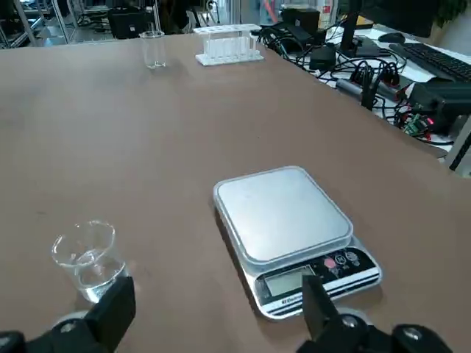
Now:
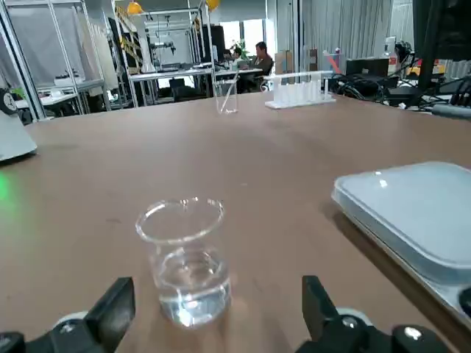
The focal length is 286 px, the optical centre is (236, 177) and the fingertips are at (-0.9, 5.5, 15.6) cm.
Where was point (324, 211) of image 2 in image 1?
[210, 204]
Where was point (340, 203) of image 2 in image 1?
[216, 204]
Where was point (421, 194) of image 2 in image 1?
[267, 202]
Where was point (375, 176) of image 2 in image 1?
[245, 182]
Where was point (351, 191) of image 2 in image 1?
[222, 197]
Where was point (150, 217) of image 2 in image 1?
[60, 242]
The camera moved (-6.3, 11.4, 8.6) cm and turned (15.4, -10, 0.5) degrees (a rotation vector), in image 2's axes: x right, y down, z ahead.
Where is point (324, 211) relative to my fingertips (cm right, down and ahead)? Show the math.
In image 1: (210, 204)
Lens distortion: small
Without the rotation = (210, 204) rotated by (-15.4, 10, -0.5) degrees = (261, 286)
Disparity in y = 286 − 211 = 75 px
Pixels from centre = 286 − 177 = 109 px
Depth = (focal length × move down − pixels from centre × move ahead) ÷ disparity = (286 × 11.4 − 109 × 8.6) ÷ 75 = (3260.4 − 937.4) ÷ 75 = 2323 ÷ 75 = 31.0 cm
Right of the camera = (x − centre x) × depth ÷ focal length = (324 − 236) × 31.0 ÷ 286 = 9.5 cm
Down from the camera = (y − centre y) × depth ÷ focal length = (211 − 177) × 31.0 ÷ 286 = 3.7 cm
From the fingertips = (right, down, depth) − fingertips = (9.5, 3.7, 31.0) − (-0.9, 5.5, 15.6) = (10.4, -1.8, 15.4) cm
If I closed now, would that point be between the fingertips? no
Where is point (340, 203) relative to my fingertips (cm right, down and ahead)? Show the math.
In image 1: (216, 204)
Lens distortion: small
Without the rotation = (216, 204) rotated by (-15.4, 10, -0.5) degrees = (267, 286)
Disparity in y = 286 − 203 = 83 px
Pixels from centre = 286 − 177 = 109 px
Depth = (focal length × move down − pixels from centre × move ahead) ÷ disparity = (286 × 11.4 − 109 × 8.6) ÷ 83 = (3260.4 − 937.4) ÷ 83 = 2323 ÷ 83 = 28.0 cm
Right of the camera = (x − centre x) × depth ÷ focal length = (340 − 236) × 28.0 ÷ 286 = 10.2 cm
Down from the camera = (y − centre y) × depth ÷ focal length = (203 − 177) × 28.0 ÷ 286 = 2.5 cm
From the fingertips = (right, down, depth) − fingertips = (10.2, 2.5, 28.0) − (-0.9, 5.5, 15.6) = (11.1, -3.0, 12.4) cm
If I closed now, would that point be between the fingertips? no
